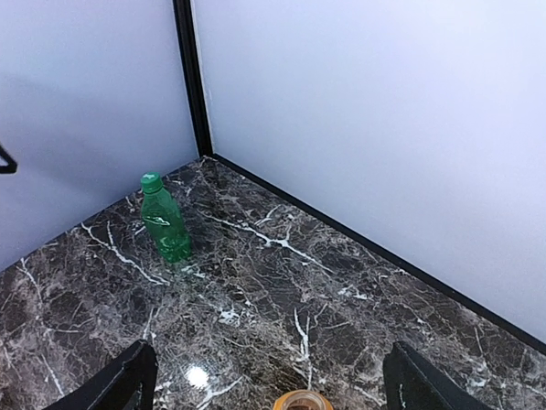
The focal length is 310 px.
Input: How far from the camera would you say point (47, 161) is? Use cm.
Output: The depth is 52.6 centimeters.
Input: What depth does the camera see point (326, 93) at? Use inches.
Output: Maybe 18.4 inches.
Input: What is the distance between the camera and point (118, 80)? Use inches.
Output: About 22.6 inches from the camera.
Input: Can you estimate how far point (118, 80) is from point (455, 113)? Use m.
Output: Estimated: 0.624 meters.
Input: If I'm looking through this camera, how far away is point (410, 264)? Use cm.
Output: Roughly 48.2 centimeters.
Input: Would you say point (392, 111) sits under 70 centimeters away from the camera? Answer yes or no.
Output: Yes
